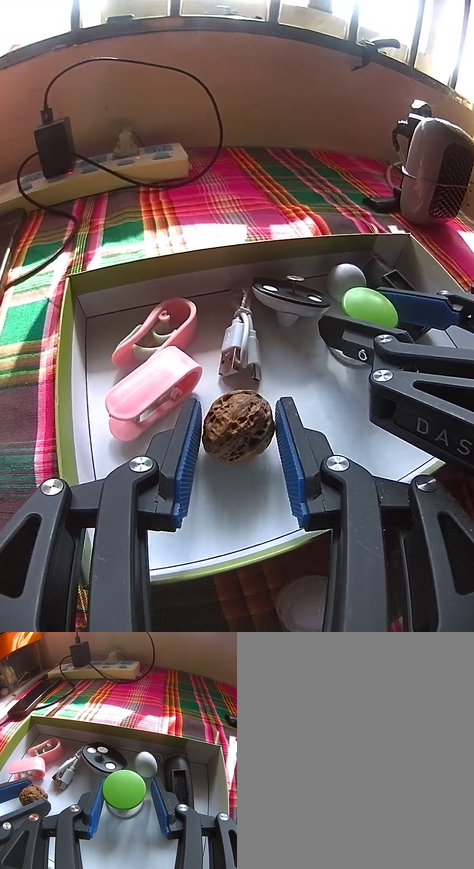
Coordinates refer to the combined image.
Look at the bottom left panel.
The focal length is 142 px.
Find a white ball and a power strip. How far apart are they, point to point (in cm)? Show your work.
White ball: at (145, 764), depth ≈ 12.6 cm
Power strip: at (115, 672), depth ≈ 28.7 cm
Offset in the image plane ≈ 18.5 cm
Depth offset = 28.7 - 12.6 = 16.1 cm
Distance = √(offset in the image plane² + depth offset²) = √(18.5² + 16.1²) = 24.5 cm
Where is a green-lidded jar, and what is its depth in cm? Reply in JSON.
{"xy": [124, 790], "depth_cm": 10.1}
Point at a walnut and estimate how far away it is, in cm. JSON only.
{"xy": [32, 793], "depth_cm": 10.3}
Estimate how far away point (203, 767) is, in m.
0.143
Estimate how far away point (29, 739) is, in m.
0.169
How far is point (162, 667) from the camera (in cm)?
35.5
